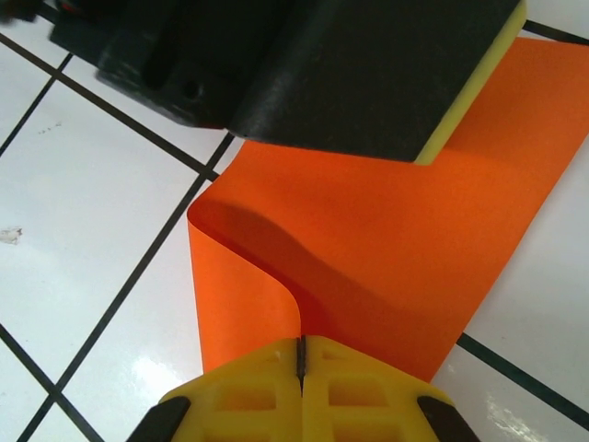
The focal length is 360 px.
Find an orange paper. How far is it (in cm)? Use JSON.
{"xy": [375, 255], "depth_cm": 11.6}
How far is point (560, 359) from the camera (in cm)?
9.8
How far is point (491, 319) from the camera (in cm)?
10.5
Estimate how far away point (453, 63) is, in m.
0.065
